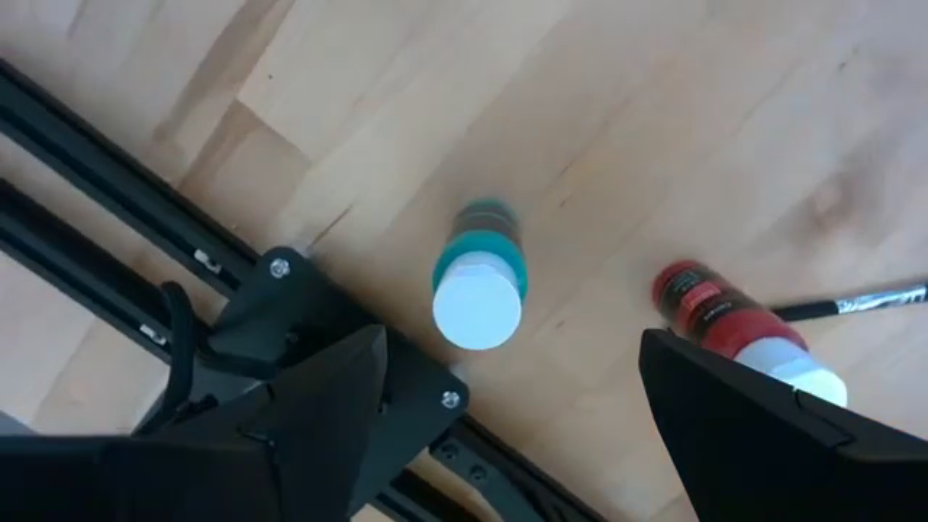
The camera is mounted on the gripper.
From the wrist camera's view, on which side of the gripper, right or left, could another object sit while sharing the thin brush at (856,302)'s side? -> right
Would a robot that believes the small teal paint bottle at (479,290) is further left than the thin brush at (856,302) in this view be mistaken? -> no
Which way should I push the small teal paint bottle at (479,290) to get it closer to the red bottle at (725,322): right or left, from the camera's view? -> right
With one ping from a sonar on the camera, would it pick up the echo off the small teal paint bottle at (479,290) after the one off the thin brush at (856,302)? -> no
